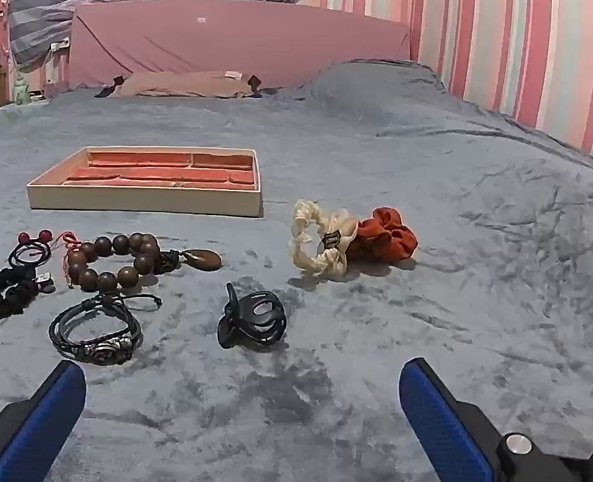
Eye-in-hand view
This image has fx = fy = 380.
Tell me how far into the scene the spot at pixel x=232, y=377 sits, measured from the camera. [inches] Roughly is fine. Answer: 10
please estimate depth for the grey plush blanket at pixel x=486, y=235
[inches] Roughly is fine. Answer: 20
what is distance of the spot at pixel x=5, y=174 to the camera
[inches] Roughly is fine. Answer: 22
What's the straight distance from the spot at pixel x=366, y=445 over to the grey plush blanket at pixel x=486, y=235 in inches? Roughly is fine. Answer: 15
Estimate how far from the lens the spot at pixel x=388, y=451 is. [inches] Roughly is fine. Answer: 8
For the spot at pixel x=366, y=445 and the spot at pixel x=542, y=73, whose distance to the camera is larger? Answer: spot at pixel x=542, y=73
